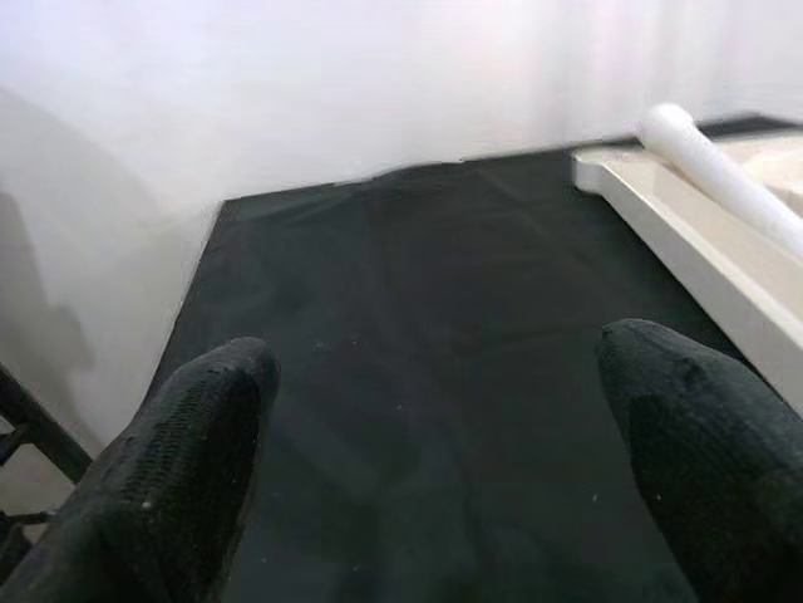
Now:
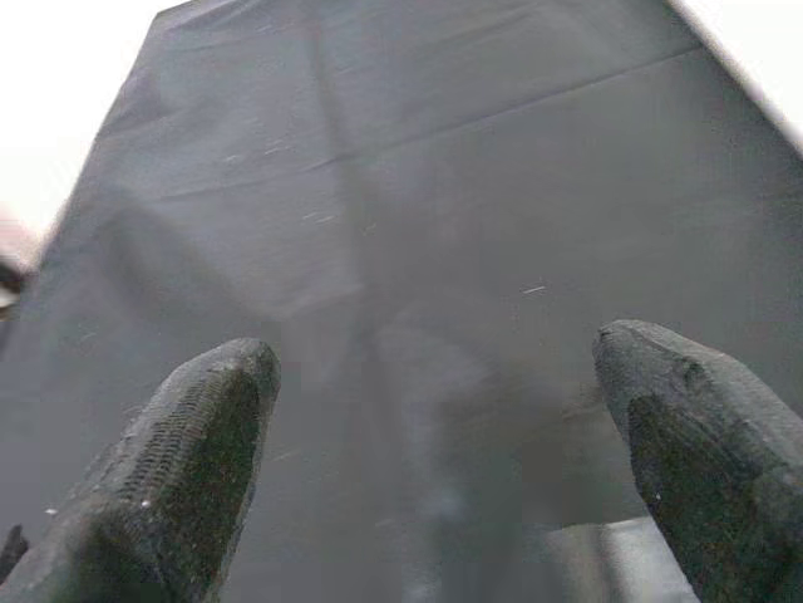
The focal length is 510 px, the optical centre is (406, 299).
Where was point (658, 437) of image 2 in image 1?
on the gripper
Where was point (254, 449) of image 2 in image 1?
on the gripper
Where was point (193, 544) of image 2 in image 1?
on the gripper
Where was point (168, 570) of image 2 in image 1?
on the gripper
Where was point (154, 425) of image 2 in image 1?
on the gripper
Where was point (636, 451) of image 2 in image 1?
on the gripper
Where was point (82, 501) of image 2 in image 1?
on the gripper
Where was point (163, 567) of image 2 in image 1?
on the gripper
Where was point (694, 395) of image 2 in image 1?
on the gripper
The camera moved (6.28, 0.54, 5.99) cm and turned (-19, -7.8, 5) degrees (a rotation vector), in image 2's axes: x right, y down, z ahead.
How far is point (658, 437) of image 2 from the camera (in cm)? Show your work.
Same point in image 1: it moves with the camera, so can't triangulate
Depth by eye: about 7.7 cm
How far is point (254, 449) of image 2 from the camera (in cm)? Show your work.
Same point in image 1: it moves with the camera, so can't triangulate
Depth by eye: about 8.5 cm
